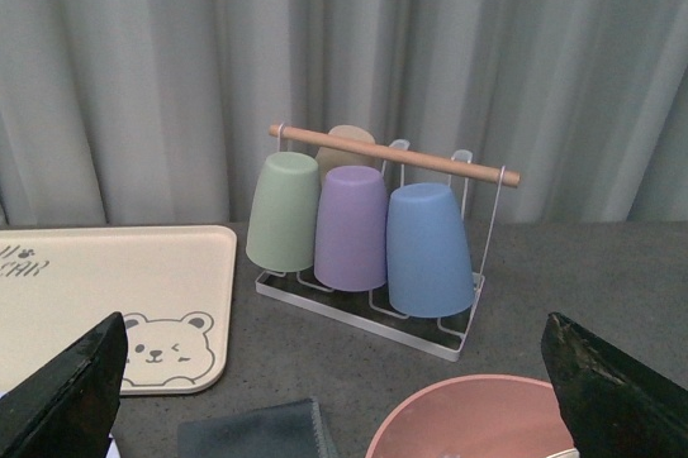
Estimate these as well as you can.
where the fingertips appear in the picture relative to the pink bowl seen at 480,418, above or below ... above
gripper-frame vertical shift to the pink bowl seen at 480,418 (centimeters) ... down: 22.9
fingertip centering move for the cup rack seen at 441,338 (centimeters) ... right: 14.7, down: 28.8
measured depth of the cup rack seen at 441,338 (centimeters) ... 49.8
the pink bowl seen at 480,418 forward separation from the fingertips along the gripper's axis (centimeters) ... 15.5
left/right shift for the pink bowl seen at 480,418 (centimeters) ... right: 12.9
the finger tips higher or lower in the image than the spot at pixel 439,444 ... higher
